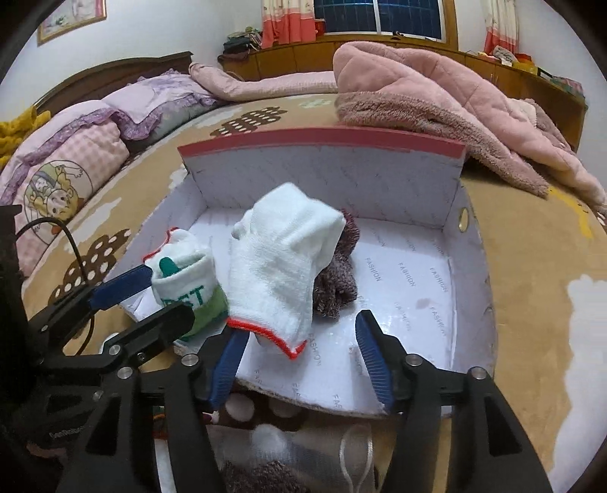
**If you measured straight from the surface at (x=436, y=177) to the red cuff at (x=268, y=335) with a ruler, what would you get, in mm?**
Approx. 160 mm.

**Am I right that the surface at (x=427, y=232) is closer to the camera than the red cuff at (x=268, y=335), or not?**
No.

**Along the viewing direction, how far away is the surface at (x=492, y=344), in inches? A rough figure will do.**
Approx. 3 in.

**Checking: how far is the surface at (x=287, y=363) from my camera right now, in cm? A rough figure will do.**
Approx. 14 cm.

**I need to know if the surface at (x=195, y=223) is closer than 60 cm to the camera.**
Yes.

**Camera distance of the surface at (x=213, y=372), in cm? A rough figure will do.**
Approx. 7 cm.

